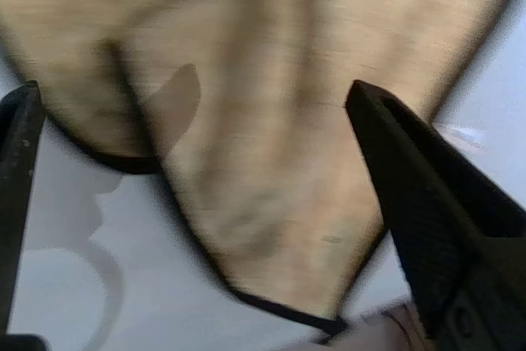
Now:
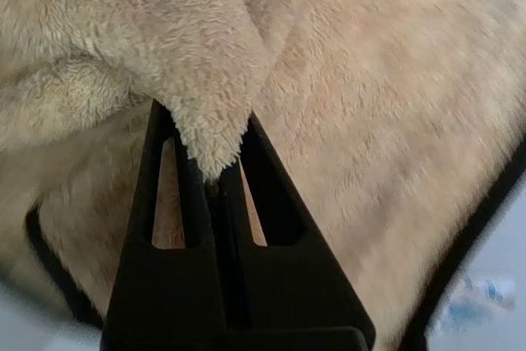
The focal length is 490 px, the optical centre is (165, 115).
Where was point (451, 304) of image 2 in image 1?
hidden
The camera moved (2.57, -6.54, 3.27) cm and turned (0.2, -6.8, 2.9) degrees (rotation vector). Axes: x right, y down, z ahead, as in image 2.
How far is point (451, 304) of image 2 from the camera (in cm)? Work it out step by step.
Same point in image 1: hidden, so can't triangulate
Depth by eye ~ 17.1 cm
